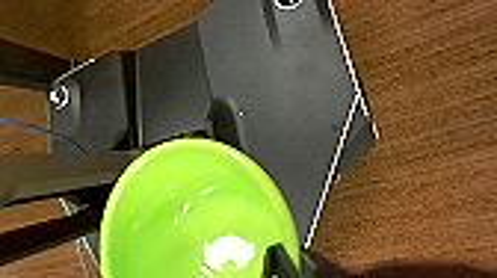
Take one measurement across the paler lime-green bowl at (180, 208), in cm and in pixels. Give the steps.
Actual span ≈ 10.3 cm
Endpoints: (105, 208), (288, 208)
Apparent span = 288 − 105 = 183 px
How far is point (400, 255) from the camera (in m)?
0.608
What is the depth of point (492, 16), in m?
0.479
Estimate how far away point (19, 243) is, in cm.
18.8
